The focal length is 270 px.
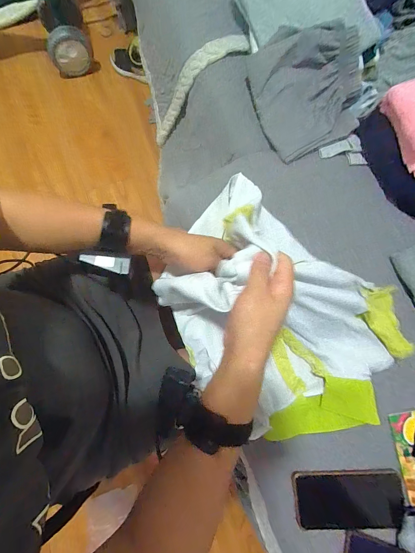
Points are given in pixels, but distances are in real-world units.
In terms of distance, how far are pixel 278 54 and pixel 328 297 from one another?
0.460 metres

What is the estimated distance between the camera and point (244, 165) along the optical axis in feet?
1.817

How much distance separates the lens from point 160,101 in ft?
2.663

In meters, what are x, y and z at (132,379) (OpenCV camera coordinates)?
(-0.131, 0.174, 0.435)

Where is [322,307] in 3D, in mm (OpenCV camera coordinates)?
(169, 48, 440)

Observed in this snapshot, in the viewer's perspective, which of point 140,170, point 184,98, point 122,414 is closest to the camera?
point 122,414

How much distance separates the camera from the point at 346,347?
48.3 centimetres

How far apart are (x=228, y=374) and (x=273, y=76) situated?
561 mm

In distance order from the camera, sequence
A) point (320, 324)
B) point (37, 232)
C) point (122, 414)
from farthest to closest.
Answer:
1. point (320, 324)
2. point (122, 414)
3. point (37, 232)

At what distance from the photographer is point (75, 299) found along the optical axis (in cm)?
40.7

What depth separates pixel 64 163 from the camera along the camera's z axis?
95.6 cm

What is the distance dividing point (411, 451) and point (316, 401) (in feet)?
0.578

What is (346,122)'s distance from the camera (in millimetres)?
569

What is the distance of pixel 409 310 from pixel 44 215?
60.1cm

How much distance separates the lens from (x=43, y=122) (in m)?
0.990

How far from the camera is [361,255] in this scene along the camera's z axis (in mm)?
538

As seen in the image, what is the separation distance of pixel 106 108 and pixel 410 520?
4.571 feet

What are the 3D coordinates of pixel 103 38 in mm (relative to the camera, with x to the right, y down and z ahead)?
(-449, -1003, 1087)

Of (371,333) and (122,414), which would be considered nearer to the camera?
(122,414)

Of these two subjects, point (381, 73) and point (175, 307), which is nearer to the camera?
point (175, 307)

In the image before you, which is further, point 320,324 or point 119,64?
point 119,64

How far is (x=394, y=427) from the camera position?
1.613ft

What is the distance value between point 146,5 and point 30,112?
581 millimetres
